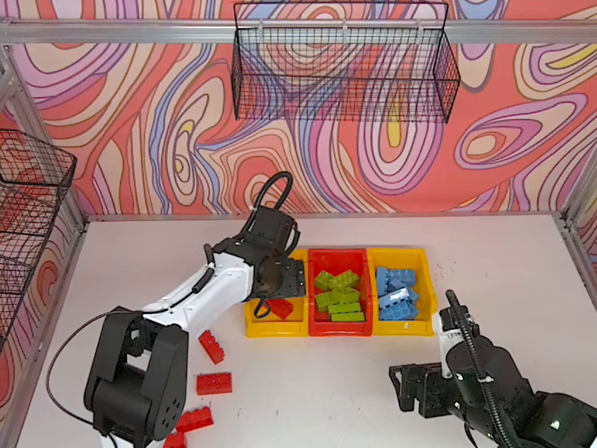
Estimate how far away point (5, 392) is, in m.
0.982
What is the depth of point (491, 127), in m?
1.106
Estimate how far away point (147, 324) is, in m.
0.564
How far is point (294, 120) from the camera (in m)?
1.100
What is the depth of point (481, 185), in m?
1.232
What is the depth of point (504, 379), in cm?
56.4
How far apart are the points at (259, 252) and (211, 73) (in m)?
0.476
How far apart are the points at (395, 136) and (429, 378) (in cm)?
62.7
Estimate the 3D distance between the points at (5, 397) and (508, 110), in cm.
115.2
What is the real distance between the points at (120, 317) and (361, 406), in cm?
52.0
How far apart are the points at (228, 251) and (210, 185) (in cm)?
55.0
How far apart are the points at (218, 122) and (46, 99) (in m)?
0.344
